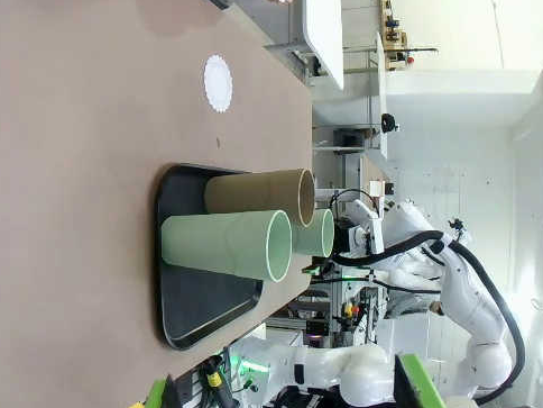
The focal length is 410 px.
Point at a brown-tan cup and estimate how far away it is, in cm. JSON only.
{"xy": [276, 190], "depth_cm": 55.9}
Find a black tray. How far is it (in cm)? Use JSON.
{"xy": [199, 301], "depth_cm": 60.6}
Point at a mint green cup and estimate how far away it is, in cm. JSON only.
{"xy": [313, 239], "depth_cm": 63.9}
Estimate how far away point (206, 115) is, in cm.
59.0
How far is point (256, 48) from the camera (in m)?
0.726
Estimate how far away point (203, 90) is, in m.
0.572
